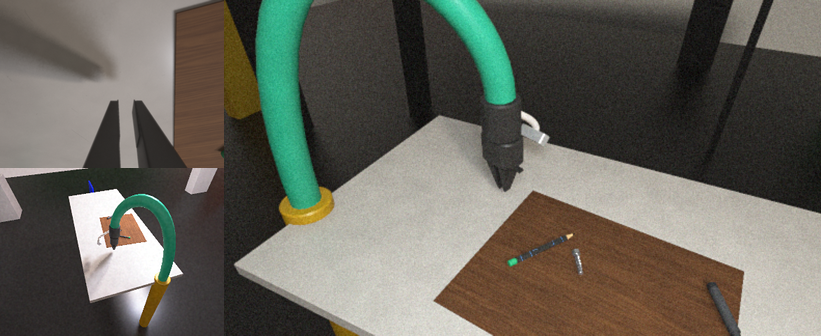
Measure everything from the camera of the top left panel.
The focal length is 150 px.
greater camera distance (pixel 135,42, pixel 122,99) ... pixel 122,99
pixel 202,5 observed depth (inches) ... 3
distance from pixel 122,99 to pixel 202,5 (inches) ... 3
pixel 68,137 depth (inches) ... 7
